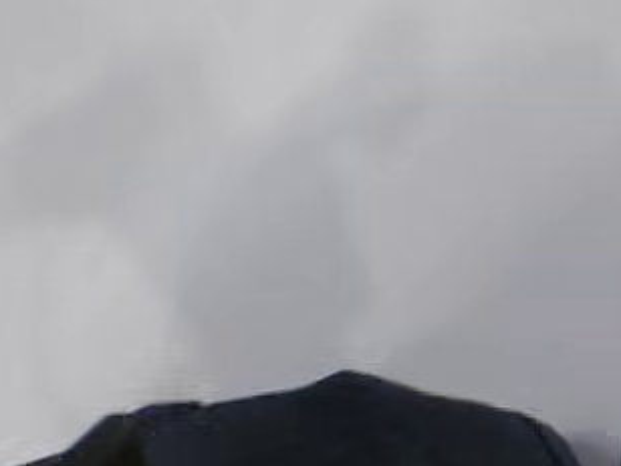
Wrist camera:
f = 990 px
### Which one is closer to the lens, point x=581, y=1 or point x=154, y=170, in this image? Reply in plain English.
Point x=581, y=1 is closer to the camera.

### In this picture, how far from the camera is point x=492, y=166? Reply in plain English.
44.6 cm.

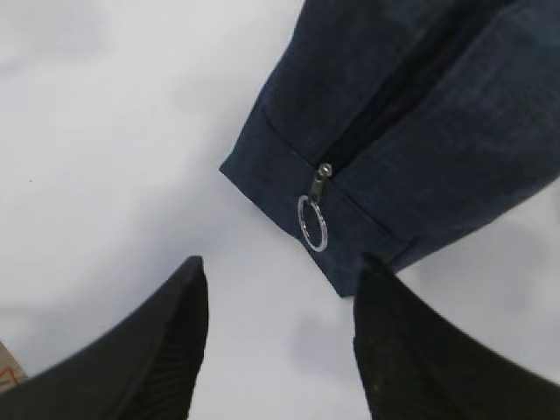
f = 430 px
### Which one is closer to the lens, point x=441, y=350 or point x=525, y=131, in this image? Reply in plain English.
Point x=441, y=350 is closer to the camera.

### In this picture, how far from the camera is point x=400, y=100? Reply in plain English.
15.8 cm.

